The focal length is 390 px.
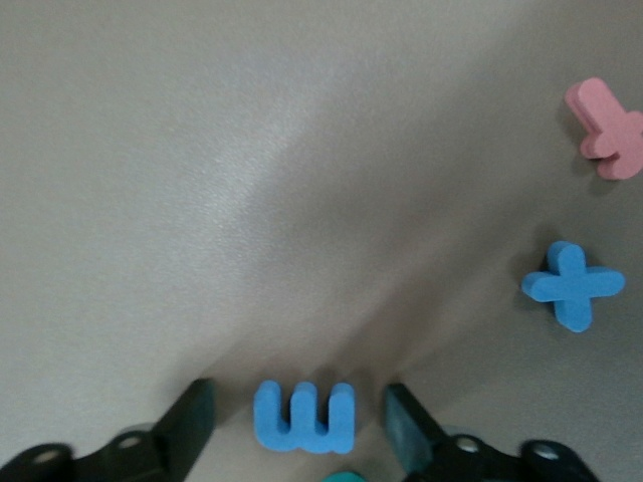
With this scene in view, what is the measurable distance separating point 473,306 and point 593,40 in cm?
9.4

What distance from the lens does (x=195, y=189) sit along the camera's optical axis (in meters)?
0.137

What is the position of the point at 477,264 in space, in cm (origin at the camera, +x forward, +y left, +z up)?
(13.5, -5.3, -0.7)

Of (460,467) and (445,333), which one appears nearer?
(460,467)

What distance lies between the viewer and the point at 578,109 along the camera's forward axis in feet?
0.408

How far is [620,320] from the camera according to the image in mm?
134

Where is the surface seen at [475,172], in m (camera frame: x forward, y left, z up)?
(0.131, -0.051, 0.025)

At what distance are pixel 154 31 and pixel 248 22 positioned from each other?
0.107 feet

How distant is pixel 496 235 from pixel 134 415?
0.496 ft

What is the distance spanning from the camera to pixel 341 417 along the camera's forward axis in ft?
0.454

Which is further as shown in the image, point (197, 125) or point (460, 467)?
point (197, 125)

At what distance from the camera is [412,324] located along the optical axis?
0.456ft

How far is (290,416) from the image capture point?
0.140m

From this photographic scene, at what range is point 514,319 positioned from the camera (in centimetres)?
13.6

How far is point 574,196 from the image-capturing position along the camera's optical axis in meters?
0.130

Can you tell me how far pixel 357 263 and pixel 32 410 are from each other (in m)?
0.141

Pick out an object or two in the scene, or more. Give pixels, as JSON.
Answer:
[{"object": "teal letter", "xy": [346, 476]}]

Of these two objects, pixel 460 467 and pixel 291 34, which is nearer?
pixel 460 467
